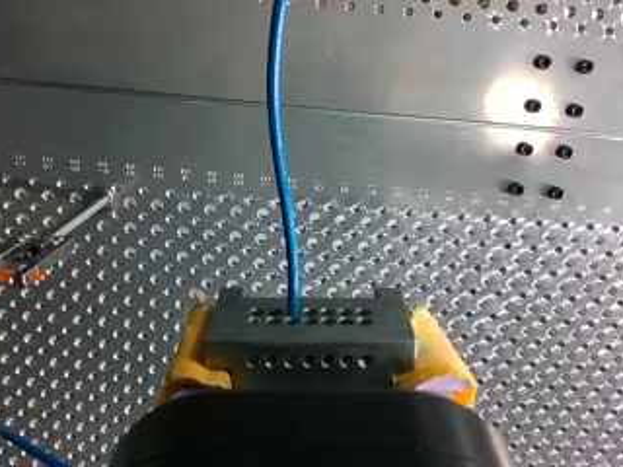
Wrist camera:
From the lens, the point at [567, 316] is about 47.6 cm away.
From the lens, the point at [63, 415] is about 49.0 cm away.
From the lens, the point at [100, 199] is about 42.7 cm away.
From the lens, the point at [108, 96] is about 41.8 cm away.
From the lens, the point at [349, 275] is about 46.2 cm away.
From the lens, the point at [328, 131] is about 42.9 cm away.
